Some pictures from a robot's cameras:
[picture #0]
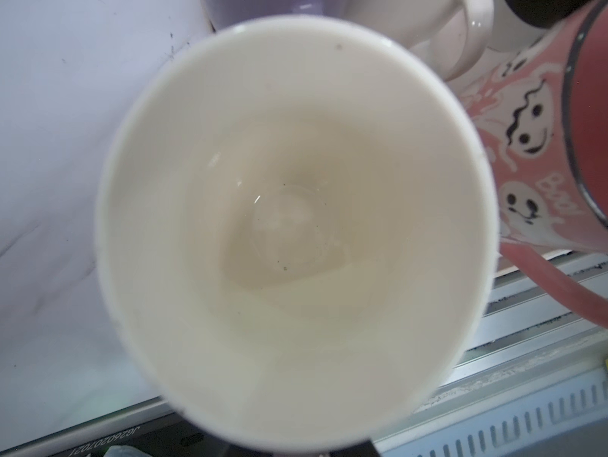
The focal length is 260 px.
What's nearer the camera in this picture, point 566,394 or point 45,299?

point 45,299

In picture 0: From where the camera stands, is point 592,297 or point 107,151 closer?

point 592,297

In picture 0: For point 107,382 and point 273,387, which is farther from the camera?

point 107,382

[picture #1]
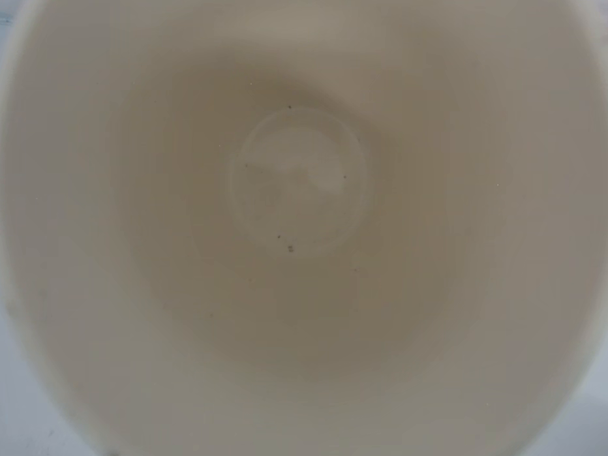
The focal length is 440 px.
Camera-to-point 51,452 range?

approx. 23.2 centimeters

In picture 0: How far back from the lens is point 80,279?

approx. 17.0 centimeters

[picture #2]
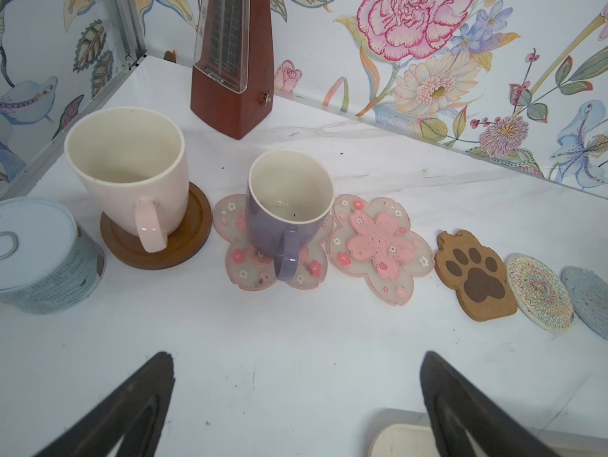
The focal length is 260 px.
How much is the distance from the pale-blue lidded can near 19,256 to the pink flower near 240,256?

approx. 17.5 centimeters

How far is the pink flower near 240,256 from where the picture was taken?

approx. 29.0 centimeters

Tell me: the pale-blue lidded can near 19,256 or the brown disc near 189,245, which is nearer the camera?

the pale-blue lidded can

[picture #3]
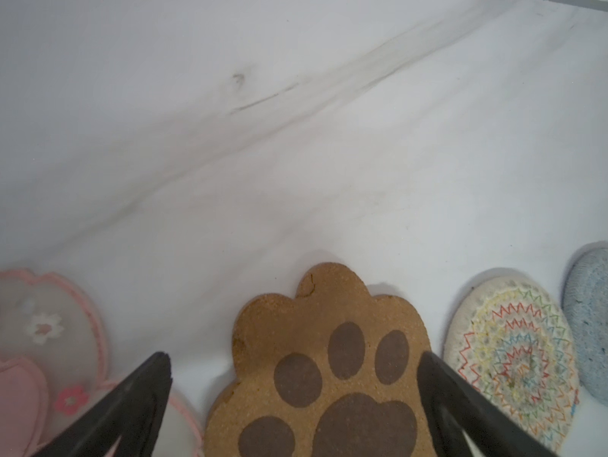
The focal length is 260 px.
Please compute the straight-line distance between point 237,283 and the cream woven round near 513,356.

approx. 16.9 centimeters

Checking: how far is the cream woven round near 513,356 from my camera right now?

approx. 16.1 centimeters

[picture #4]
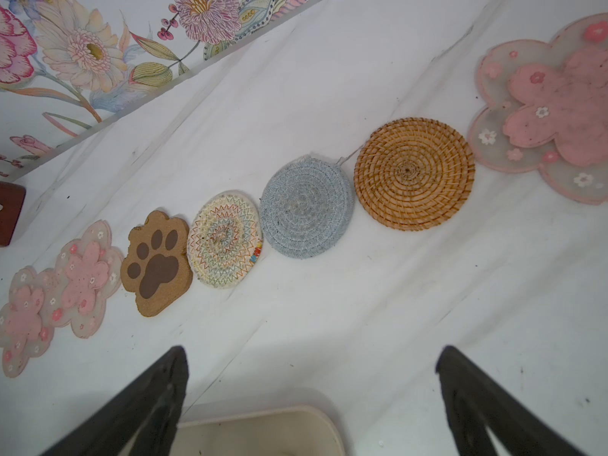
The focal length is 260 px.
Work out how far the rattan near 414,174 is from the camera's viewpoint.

approx. 23.9 centimeters

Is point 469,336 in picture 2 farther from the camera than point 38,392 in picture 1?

yep

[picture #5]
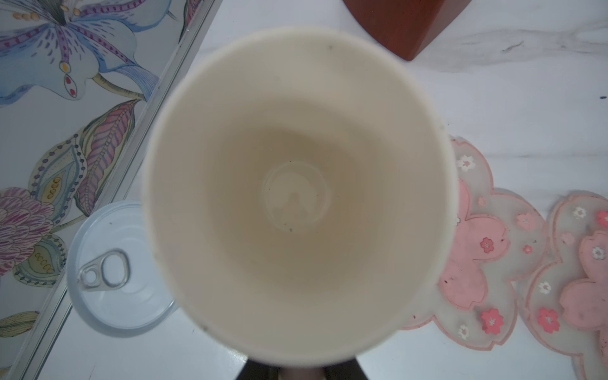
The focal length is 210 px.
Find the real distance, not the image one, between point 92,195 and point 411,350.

approx. 35.2 centimeters

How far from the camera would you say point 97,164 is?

approx. 23.4 centimeters

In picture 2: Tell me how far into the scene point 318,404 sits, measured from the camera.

approx. 24.3 centimeters

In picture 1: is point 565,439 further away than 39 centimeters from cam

nope

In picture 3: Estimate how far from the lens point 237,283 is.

approx. 12.1 centimeters

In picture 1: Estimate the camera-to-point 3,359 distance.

approx. 23.4 centimeters

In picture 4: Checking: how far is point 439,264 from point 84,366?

approx. 46.0 centimeters

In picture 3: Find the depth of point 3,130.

approx. 10.0 centimeters

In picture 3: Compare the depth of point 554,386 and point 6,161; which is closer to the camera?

point 6,161

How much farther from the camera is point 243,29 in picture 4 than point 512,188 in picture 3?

19.9 centimeters

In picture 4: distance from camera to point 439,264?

approx. 22.3 centimeters

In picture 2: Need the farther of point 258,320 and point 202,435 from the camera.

point 258,320

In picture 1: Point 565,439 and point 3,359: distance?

approx. 27.8 centimeters

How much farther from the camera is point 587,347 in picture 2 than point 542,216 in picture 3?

17.0 centimeters

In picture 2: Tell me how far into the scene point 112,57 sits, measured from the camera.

approx. 43.0 centimeters

